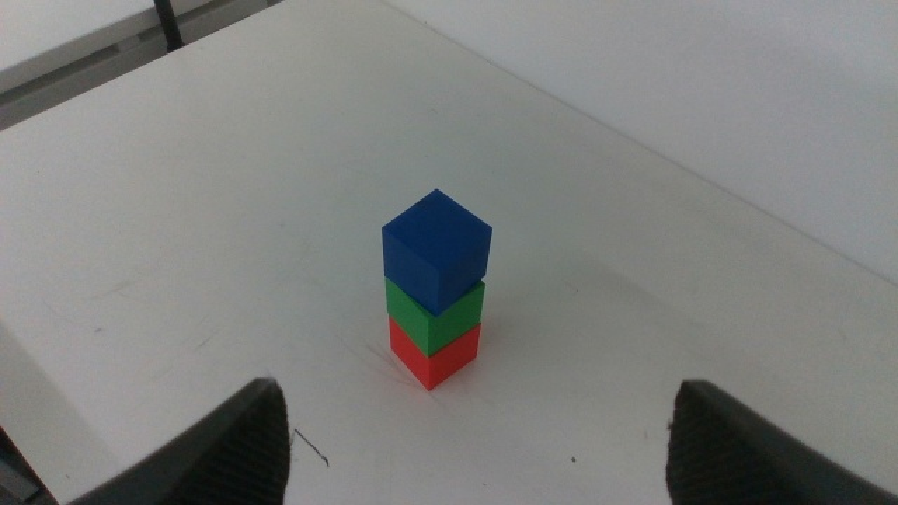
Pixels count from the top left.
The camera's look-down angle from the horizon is 53°.
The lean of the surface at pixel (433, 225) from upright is 89°.
